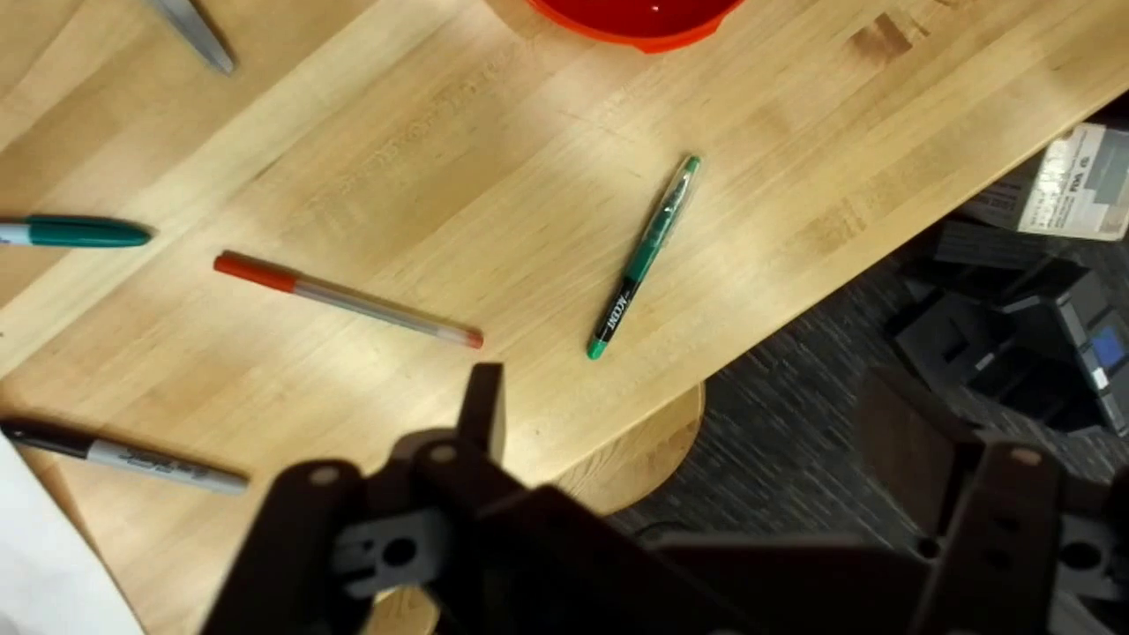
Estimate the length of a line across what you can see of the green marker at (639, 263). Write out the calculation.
Actual size ≈ 13.3 cm
Opposite edges: (588, 356), (698, 158)
Size in the image = √((698 − 588)² + (356 − 158)²) = 227 px
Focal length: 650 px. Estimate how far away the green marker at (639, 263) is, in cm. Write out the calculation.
Depth = focal length × actual size / size in the image = 650 × 13.3 / 227 = 38.1 cm
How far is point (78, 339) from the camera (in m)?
0.357
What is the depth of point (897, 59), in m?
0.365
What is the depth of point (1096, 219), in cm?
118.6
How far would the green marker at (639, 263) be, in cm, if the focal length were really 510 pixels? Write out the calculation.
Depth = focal length × actual size / size in the image = 510 × 13.3 / 227 = 29.9 cm
